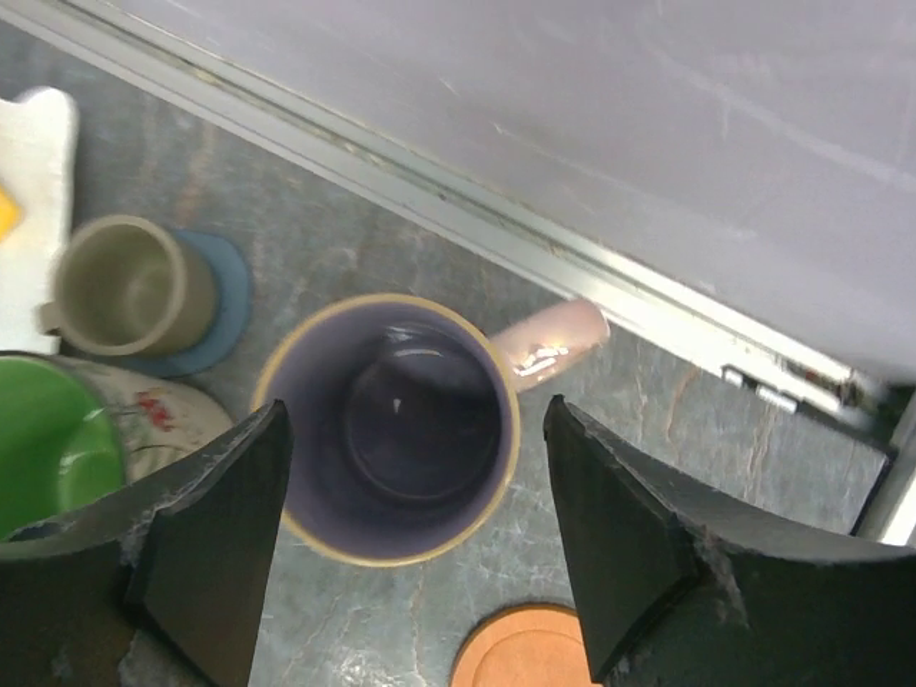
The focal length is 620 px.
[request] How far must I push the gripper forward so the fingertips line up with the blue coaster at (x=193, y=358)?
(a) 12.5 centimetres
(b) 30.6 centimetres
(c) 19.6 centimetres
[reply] a
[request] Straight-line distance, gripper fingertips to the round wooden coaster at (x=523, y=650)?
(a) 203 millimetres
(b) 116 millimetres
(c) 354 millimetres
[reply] a
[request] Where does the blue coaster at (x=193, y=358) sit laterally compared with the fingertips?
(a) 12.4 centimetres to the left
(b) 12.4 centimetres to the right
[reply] a
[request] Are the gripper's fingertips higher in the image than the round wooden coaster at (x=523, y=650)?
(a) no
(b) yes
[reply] b
